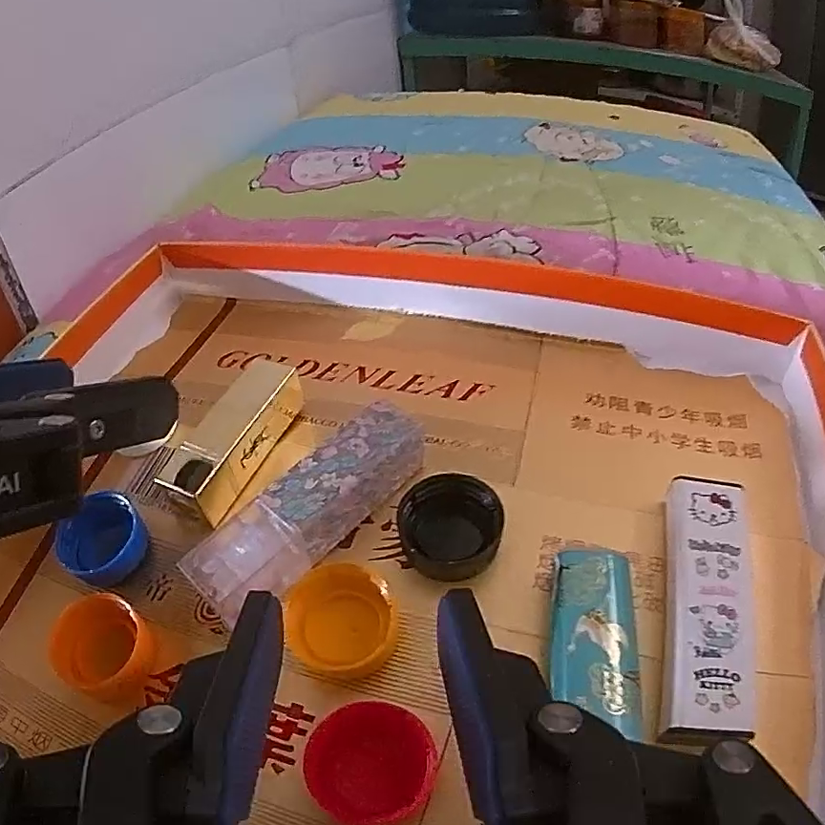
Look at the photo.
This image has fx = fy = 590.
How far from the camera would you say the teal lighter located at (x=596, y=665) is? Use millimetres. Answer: 127 millimetres from the camera.
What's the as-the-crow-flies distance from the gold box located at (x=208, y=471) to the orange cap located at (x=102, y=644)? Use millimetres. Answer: approx 63 millimetres
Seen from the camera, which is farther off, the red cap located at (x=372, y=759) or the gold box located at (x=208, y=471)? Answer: I'd go with the gold box.
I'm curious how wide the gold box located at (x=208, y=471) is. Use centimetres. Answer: 2.4 centimetres, roughly.
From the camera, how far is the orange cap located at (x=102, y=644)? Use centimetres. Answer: The orange cap located at (x=102, y=644) sits about 15.6 centimetres away.
